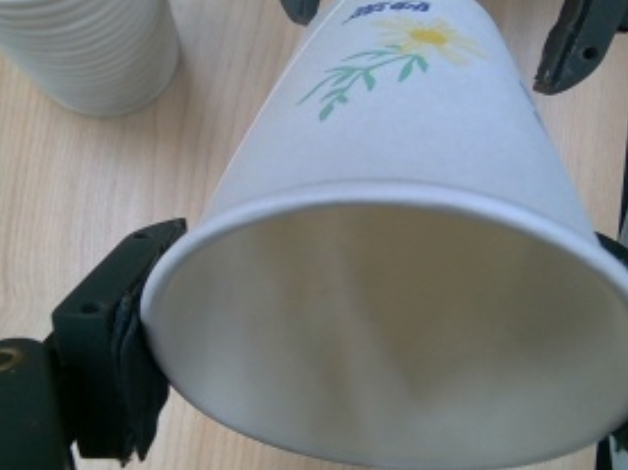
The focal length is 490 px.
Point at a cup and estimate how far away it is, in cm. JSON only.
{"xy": [395, 314], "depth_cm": 9.9}
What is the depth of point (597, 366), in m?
0.075
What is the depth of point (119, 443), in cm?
7.4
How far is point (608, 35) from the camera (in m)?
0.116
